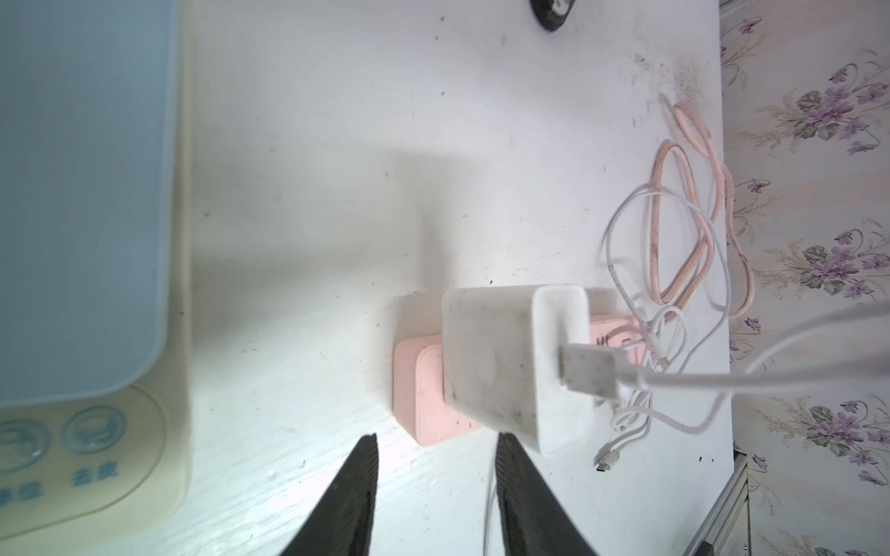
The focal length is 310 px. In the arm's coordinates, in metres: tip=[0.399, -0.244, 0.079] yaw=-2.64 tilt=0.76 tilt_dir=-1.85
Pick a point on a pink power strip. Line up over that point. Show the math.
Pink power strip: pixel (414, 389)
Going straight down, the gripper lands at: (360, 388)
Gap right in the picture ≈ 0.015 m
Gap up in the picture ≈ 0.003 m
Picture right, in the arm's axes = (cos(yaw), sin(yaw)) = (cos(-2.64), sin(-2.64)) = (-0.877, -0.481)
Picture up, in the arm's axes = (-sin(yaw), cos(yaw)) = (0.481, -0.877)
Move = gap right × picture right + gap up × picture up = 0.015 × (-0.877, -0.481) + 0.003 × (0.481, -0.877) = (-0.012, -0.010) m
New position = tip + move = (0.399, -0.244) + (-0.012, -0.010) = (0.387, -0.254) m
Distance to move = √((-0.012)² + (-0.010)²) = 0.016 m
Lined up before the move (within 0.02 m)? 0.016 < 0.02, so yes
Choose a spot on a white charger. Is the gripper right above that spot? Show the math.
White charger: pixel (500, 366)
Going straight down, the gripper lands at: (360, 388)
Gap right in the picture ≈ 0.027 m
Gap up in the picture ≈ 0.020 m
Picture right, in the arm's axes = (cos(yaw), sin(yaw)) = (cos(-2.64), sin(-2.64)) = (-0.877, -0.481)
Picture up, in the arm's axes = (-sin(yaw), cos(yaw)) = (0.481, -0.877)
Move = gap right × picture right + gap up × picture up = 0.027 × (-0.877, -0.481) + 0.020 × (0.481, -0.877) = (-0.014, -0.031) m
New position = tip + move = (0.399, -0.244) + (-0.014, -0.031) = (0.385, -0.275) m
Distance to move = √((-0.014)² + (-0.031)²) = 0.034 m
Lined up (within 0.02 m)? 0.034 ≥ 0.02, so no
